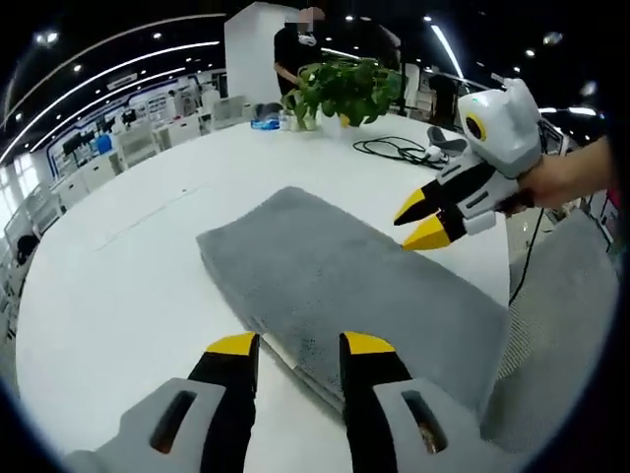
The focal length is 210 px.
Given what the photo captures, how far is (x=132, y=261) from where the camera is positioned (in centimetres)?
23.7

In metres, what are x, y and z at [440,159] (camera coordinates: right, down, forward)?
(0.404, -0.248, 0.515)

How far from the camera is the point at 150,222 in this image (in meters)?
0.312

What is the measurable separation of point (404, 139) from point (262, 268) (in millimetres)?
759

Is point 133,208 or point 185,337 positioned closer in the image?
point 185,337

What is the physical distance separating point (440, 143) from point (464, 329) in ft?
2.137

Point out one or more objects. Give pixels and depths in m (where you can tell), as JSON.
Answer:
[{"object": "white table", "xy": [128, 297]}, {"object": "potted plant", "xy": [345, 88], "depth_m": 0.499}, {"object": "person", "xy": [294, 44]}, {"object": "grey towel", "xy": [354, 281], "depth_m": 0.199}]

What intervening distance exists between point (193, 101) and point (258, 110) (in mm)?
2729

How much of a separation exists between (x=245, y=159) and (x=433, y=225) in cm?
48.5

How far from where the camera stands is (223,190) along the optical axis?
37.8cm

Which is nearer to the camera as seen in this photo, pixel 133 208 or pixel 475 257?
pixel 475 257

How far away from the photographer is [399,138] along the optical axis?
663 millimetres

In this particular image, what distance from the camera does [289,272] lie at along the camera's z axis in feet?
0.684

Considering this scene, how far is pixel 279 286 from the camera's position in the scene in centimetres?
19.6

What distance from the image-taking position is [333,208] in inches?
11.32

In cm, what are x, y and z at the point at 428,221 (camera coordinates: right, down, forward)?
(11.6, -1.8, 17.8)

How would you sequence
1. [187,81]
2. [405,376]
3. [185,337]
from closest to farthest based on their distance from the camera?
[405,376]
[185,337]
[187,81]

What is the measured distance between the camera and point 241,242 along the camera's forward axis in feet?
0.784
